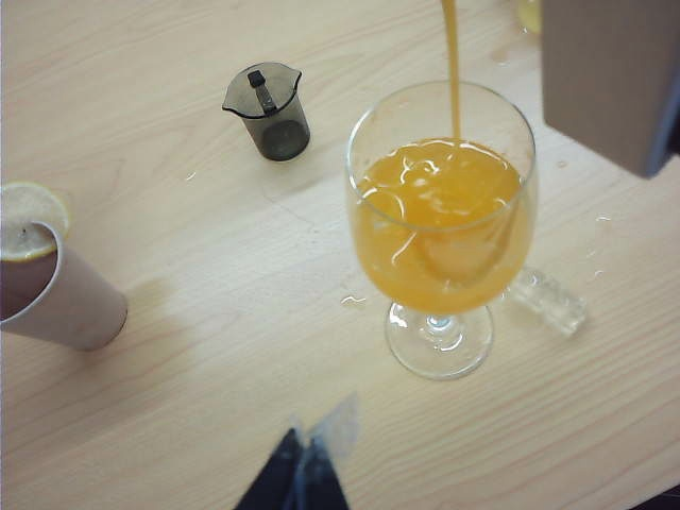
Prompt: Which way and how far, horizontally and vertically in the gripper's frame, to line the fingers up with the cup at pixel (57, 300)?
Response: It's 18.0 cm left and 9.7 cm down in the gripper's frame.

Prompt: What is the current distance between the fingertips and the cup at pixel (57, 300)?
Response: 28.2 cm in a straight line.

